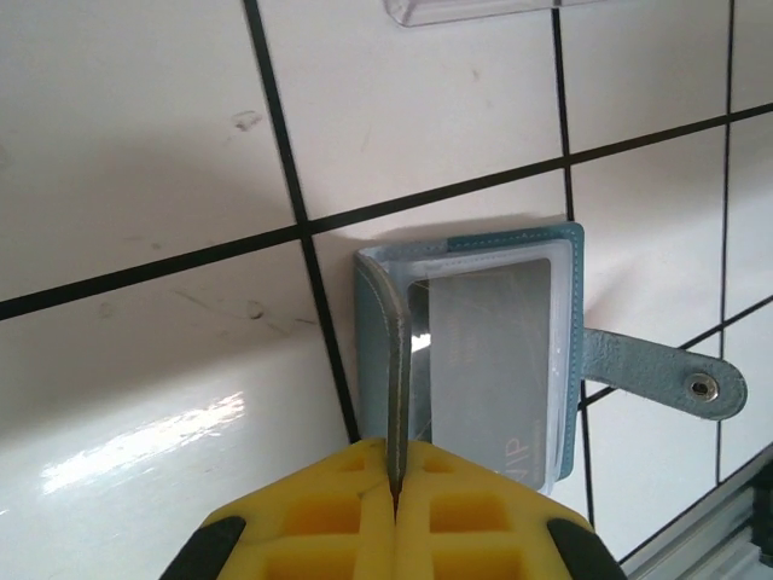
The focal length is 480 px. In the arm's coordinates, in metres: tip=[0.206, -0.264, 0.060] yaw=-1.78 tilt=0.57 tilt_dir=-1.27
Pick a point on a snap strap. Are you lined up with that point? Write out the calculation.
Snap strap: pixel (676, 377)
Going straight down, the gripper lands at: (302, 381)
Offset right in the image ≈ 0.114 m
Offset up in the image ≈ -0.007 m
Image right, in the arm's axes = (cos(yaw), sin(yaw)) = (cos(-1.78), sin(-1.78)) = (-0.208, -0.978)
Image up, in the arm's axes = (-sin(yaw), cos(yaw)) = (0.978, -0.208)
Move = offset right × image right + offset up × image up = 0.114 × (-0.208, -0.978) + (-0.007) × (0.978, -0.208) = (-0.031, -0.110) m
Target = tip + move = (0.206, -0.264) + (-0.031, -0.110) = (0.175, -0.374) m
Length of the move = √((-0.031)² + (-0.110)²) = 0.114 m
Lined up (within 0.02 m)? 0.114 ≥ 0.02, so no
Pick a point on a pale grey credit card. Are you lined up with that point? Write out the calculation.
Pale grey credit card: pixel (489, 351)
Going straight down, the gripper lands at: (302, 381)
Offset right in the image ≈ 0.056 m
Offset up in the image ≈ 0.004 m
Image right, in the arm's axes = (cos(yaw), sin(yaw)) = (cos(-1.78), sin(-1.78)) = (-0.208, -0.978)
Image up, in the arm's axes = (-sin(yaw), cos(yaw)) = (0.978, -0.208)
Move = offset right × image right + offset up × image up = 0.056 × (-0.208, -0.978) + 0.004 × (0.978, -0.208) = (-0.008, -0.056) m
Target = tip + move = (0.206, -0.264) + (-0.008, -0.056) = (0.198, -0.320) m
Length of the move = √((-0.008)² + (-0.056)²) = 0.057 m
Lined up (within 0.02 m)? 0.057 ≥ 0.02, so no
